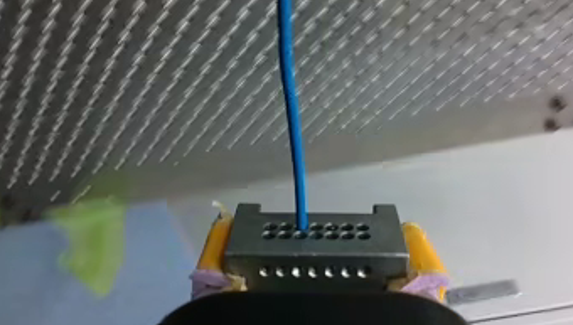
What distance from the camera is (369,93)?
0.399m

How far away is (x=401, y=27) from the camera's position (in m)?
0.351

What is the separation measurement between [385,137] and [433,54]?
0.323 ft

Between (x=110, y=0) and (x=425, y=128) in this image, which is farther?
(x=425, y=128)

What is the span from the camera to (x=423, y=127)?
43.9cm

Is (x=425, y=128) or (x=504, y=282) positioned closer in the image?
(x=425, y=128)

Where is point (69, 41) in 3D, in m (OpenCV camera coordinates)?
(-0.141, -0.079, 0.340)

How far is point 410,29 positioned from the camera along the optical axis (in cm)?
35.0

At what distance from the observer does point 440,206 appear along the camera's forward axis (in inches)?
22.91

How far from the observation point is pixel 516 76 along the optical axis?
396 millimetres

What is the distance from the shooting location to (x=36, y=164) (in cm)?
44.5

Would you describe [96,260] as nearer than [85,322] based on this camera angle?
Yes

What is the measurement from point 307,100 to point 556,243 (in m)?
0.566

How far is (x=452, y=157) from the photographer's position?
496 millimetres

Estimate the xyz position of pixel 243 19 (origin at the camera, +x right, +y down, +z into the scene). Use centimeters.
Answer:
(-2.8, -9.4, 33.5)

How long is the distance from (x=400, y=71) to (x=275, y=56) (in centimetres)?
9.6

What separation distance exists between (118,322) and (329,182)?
1.318 feet

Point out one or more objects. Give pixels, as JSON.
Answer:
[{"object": "connector", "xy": [309, 238]}, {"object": "blue cable", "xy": [290, 115]}]
